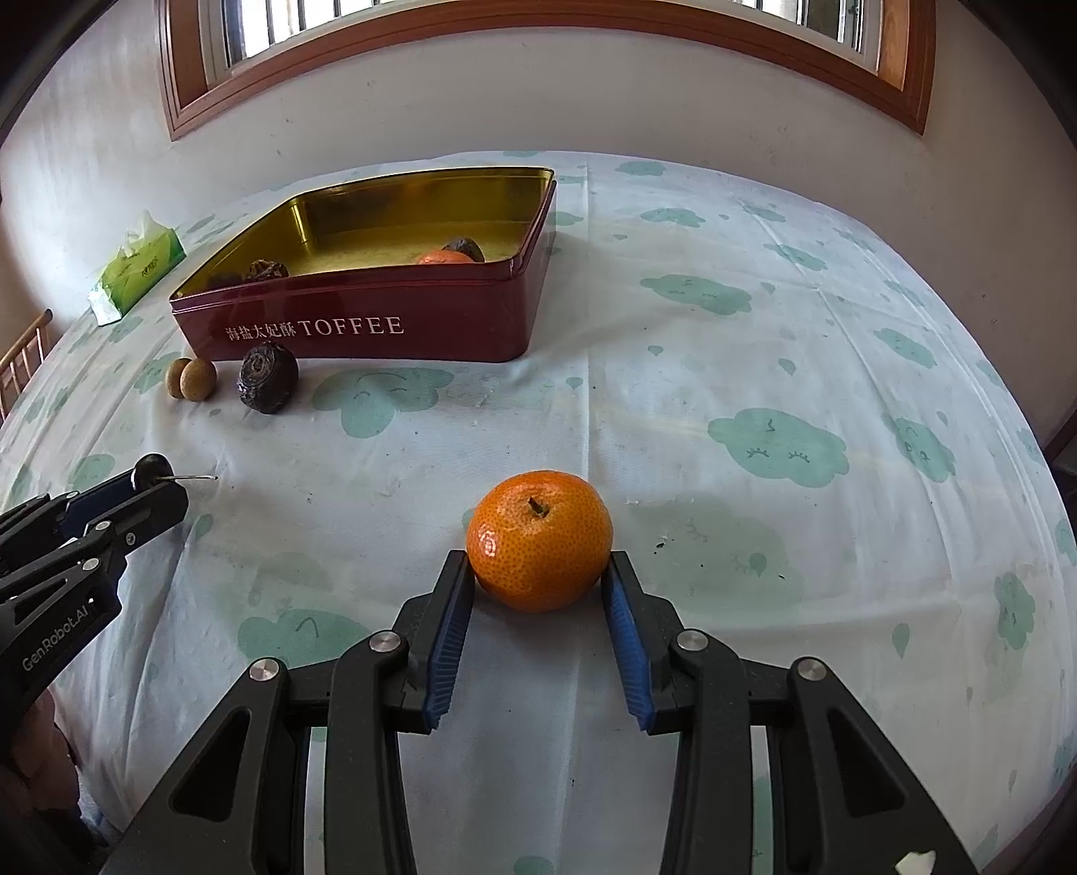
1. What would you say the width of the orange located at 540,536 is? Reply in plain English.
The true width of the orange located at 540,536 is 1.5 inches.
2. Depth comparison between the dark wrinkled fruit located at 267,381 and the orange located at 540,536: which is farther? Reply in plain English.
Of the dark wrinkled fruit located at 267,381 and the orange located at 540,536, the one sitting further away is the dark wrinkled fruit.
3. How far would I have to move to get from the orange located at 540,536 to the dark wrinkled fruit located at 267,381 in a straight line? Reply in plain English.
Going straight from the orange located at 540,536 to the dark wrinkled fruit located at 267,381 covers 6.1 inches.
